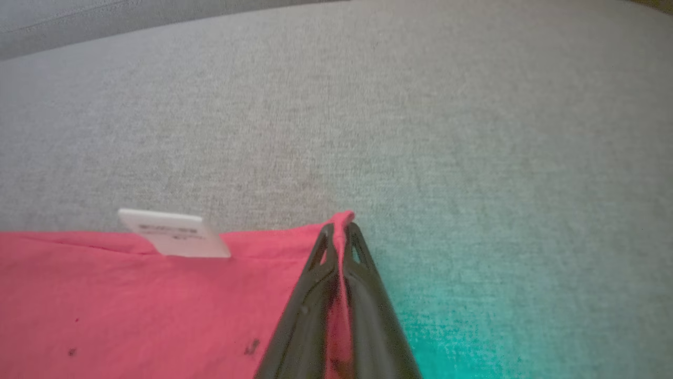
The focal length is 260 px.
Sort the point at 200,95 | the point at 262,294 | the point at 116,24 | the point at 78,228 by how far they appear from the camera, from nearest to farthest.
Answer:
the point at 262,294, the point at 78,228, the point at 200,95, the point at 116,24

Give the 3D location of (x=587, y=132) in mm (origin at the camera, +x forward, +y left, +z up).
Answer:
(122, -122, 38)

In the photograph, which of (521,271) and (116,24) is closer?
(521,271)

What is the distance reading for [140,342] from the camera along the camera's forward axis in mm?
93

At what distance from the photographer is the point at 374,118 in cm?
13.2

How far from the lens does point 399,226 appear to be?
0.354 ft

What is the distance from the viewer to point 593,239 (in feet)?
0.331

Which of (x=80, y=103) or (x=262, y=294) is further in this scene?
(x=80, y=103)

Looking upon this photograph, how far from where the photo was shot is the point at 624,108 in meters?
0.128

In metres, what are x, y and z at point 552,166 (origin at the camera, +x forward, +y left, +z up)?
(0.115, -0.098, 0.020)

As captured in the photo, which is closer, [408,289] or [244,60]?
[408,289]

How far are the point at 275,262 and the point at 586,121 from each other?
165 millimetres

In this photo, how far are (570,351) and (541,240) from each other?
0.041 m

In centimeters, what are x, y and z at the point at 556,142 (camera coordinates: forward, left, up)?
(12.0, -10.4, 3.2)

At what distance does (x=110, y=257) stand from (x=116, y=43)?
0.645ft

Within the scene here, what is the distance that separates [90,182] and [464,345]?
187 mm

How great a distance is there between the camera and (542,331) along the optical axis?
0.090 m

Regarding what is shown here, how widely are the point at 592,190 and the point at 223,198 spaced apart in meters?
0.164

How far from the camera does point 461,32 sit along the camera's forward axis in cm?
16.2

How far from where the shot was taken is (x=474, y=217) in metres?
0.107

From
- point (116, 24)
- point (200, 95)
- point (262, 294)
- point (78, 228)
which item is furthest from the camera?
point (116, 24)

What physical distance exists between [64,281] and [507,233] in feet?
0.606

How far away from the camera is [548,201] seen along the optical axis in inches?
4.26
